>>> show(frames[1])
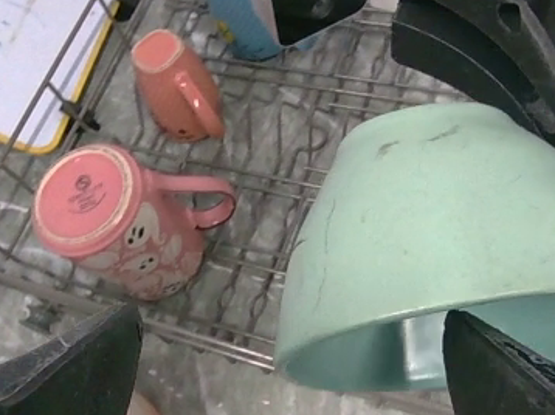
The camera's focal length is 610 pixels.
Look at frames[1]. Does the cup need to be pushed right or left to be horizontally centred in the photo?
left
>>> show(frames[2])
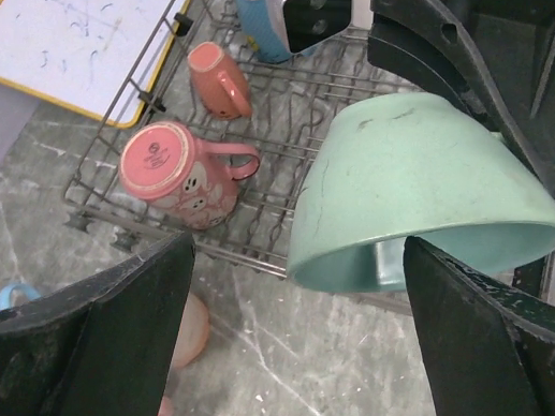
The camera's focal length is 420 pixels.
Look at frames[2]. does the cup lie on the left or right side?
right
